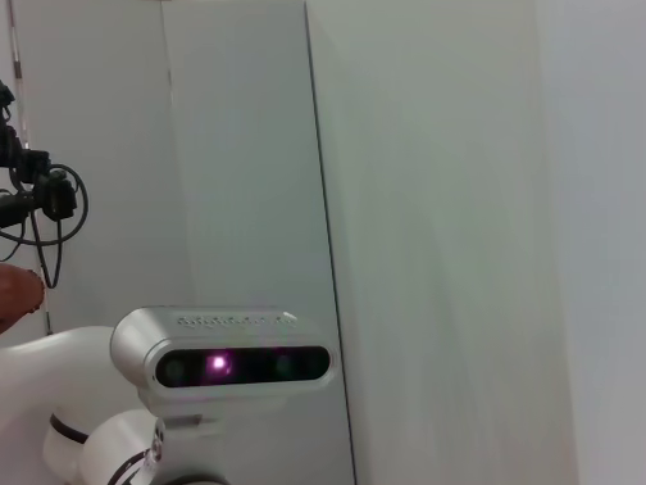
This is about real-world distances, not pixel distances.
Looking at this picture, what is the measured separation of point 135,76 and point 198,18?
0.22 meters

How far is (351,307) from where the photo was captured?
198.8cm

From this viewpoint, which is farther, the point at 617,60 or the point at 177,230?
the point at 177,230

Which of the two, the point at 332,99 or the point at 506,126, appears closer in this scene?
the point at 506,126

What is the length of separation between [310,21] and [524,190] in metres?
1.11

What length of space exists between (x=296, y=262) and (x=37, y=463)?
817mm

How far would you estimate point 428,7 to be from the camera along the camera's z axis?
139.2 cm

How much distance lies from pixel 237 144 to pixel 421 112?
2.377ft

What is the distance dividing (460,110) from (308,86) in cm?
84.3

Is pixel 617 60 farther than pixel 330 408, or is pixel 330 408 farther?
pixel 330 408

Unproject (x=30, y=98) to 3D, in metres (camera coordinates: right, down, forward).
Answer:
(-0.717, -0.354, 1.964)

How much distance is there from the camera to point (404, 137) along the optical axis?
1.55 meters

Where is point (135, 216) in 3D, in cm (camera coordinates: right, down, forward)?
(-47.9, -6.7, 201.5)

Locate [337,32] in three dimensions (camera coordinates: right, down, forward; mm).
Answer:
(36, -502, 1872)

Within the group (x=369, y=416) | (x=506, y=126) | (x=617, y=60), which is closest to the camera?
(x=617, y=60)

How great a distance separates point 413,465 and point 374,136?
28.56 inches

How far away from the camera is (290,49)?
2.08 m

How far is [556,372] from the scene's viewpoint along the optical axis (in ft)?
3.57

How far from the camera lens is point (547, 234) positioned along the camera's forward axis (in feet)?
3.56

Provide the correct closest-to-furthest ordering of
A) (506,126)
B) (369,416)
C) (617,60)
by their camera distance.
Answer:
1. (617,60)
2. (506,126)
3. (369,416)

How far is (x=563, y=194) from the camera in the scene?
77.9 cm

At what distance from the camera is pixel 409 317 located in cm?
161.6

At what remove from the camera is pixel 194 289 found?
204.9 cm
